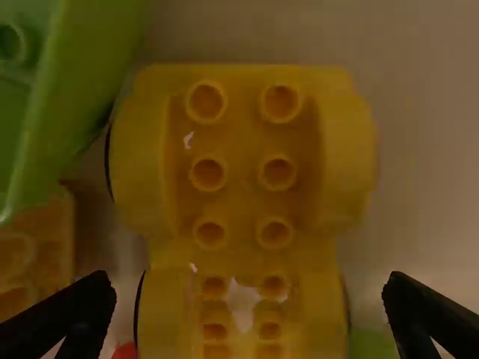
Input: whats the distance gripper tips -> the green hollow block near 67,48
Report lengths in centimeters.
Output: 8.0 centimeters.
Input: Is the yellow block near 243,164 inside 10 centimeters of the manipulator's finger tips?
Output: Yes.
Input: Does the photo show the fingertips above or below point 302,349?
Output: Above.
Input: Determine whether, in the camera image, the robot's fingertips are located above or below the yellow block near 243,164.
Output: Below.
